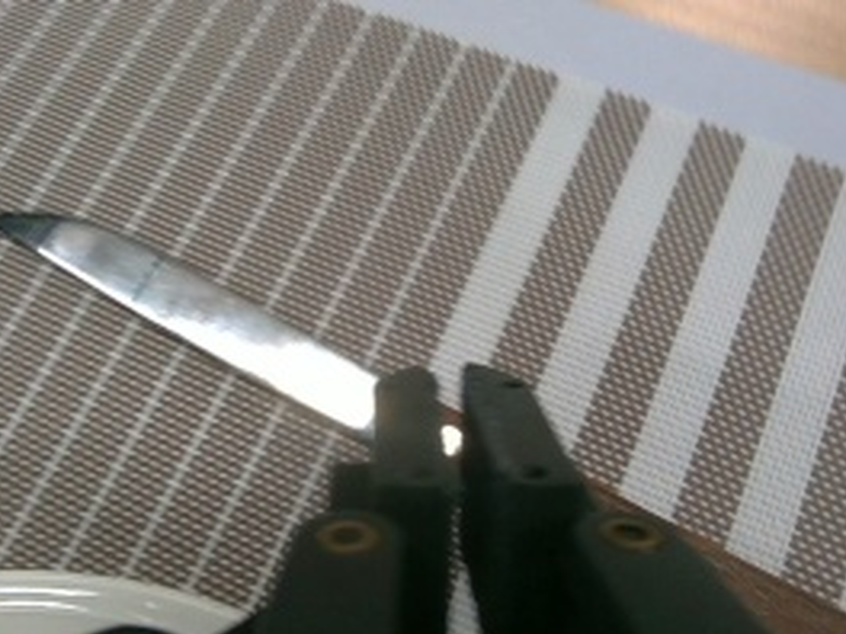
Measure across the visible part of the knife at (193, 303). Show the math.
True size ~ 1.4 cm
Edge pixels: (177, 334), (208, 278)
Apparent size = sqrt((208 - 177)**2 + (334 - 278)**2) = 64 px
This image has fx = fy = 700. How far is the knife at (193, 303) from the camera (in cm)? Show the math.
Depth = focal length * true size / apparent size = 700 * 1.4 / 64 = 15.3 cm
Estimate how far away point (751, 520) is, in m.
0.135
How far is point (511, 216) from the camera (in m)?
0.156
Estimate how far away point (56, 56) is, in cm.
17.4
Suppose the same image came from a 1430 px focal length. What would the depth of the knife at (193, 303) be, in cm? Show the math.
Depth = focal length * true size / apparent size = 1430 * 1.4 / 64 = 31.3 cm
